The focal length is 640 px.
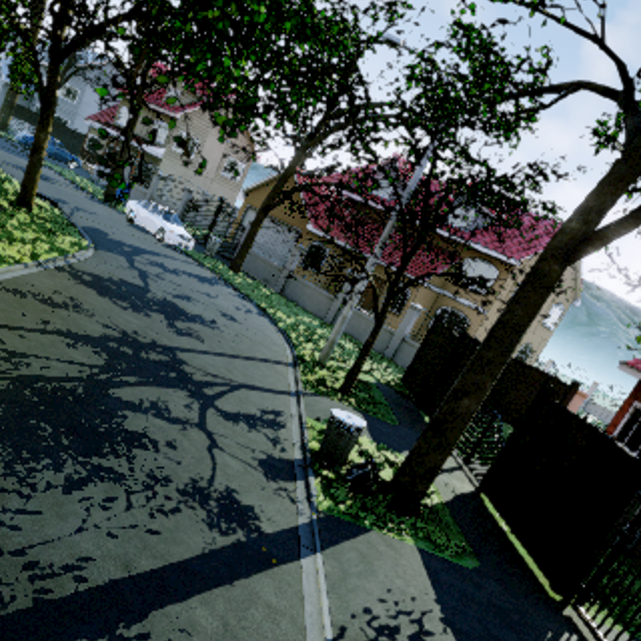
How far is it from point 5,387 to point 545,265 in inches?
312

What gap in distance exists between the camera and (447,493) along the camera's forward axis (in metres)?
12.7

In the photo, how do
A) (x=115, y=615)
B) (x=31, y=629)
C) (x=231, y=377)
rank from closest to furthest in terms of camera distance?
(x=31, y=629) < (x=115, y=615) < (x=231, y=377)

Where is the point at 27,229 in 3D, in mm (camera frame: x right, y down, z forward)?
(-8575, -2594, 18300)

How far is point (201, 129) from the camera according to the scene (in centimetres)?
4894

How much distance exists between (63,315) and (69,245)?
7461 millimetres

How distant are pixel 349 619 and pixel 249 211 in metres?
36.1

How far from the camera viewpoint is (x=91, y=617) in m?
4.78

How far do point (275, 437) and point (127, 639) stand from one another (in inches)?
264

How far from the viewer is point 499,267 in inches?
1460

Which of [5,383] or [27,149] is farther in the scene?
[27,149]

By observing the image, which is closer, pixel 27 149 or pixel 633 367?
pixel 633 367

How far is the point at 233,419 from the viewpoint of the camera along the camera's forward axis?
441 inches

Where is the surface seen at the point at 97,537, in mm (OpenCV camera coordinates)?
(-2203, 2138, 5863)

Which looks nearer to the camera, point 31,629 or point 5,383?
point 31,629

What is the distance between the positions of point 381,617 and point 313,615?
97 cm

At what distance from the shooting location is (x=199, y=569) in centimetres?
620

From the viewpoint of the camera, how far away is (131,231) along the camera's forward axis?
29.3 metres

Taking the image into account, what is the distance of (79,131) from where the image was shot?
65.2 m

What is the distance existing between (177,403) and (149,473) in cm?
297

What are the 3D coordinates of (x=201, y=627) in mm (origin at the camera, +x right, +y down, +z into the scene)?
(-1072, 2764, 5345)

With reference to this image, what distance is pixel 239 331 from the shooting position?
1902 cm

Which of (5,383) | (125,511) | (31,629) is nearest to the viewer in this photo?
(31,629)
